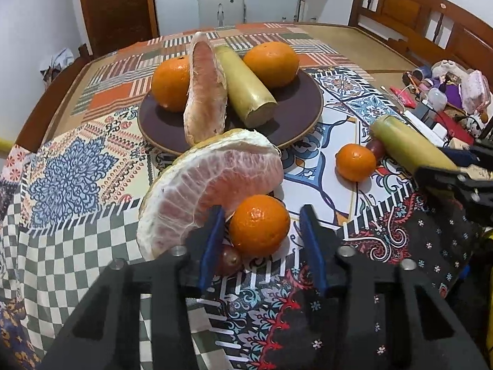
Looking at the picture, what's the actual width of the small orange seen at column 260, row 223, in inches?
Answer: 1.2 inches
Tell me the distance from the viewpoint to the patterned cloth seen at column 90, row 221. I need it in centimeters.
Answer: 13.0 centimeters
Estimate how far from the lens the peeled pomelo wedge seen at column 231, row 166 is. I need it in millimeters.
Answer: 128 millimeters
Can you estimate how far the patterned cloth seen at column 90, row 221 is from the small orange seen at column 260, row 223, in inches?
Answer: 5.8 inches
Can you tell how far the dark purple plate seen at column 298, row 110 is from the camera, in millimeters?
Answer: 205 millimeters
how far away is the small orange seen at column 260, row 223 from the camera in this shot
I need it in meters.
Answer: 0.108 meters
